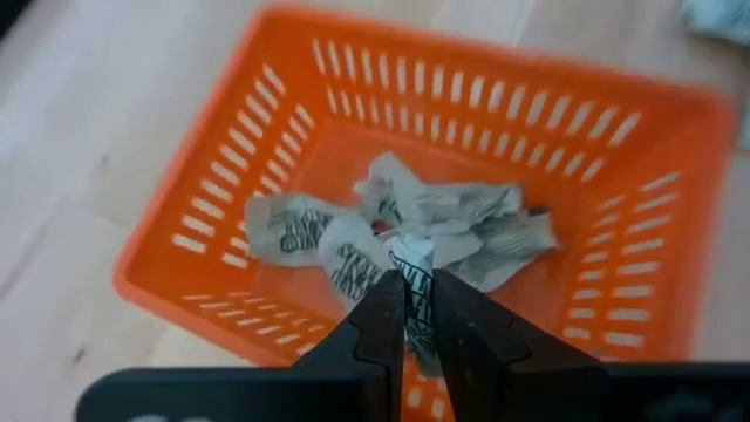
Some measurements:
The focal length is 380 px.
Prompt: vertical offset, wrist-cam image, gripper line to the orange bin located at (345,88)
Response: up 51 millimeters

Prompt: Estimate the left/right move needed to align the gripper with the paper located at (287,217).
Response: left 48 millimeters

Prompt: How far should you strafe to line up with the orange bin located at (345,88)?
Response: left 24 millimeters

